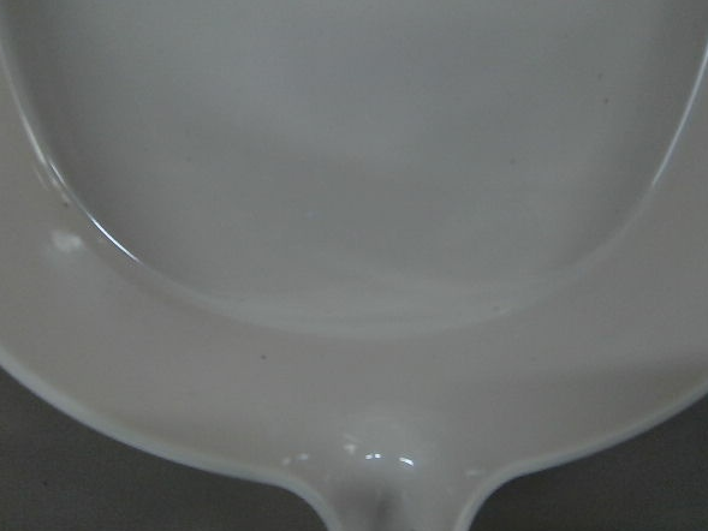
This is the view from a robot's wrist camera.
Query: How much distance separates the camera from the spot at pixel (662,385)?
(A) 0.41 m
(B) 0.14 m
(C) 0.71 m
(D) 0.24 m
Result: B
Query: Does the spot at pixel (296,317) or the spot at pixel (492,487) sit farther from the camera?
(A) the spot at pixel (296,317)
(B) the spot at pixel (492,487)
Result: A
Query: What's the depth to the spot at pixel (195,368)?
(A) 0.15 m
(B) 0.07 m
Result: A
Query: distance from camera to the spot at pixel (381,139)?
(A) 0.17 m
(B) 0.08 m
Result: A
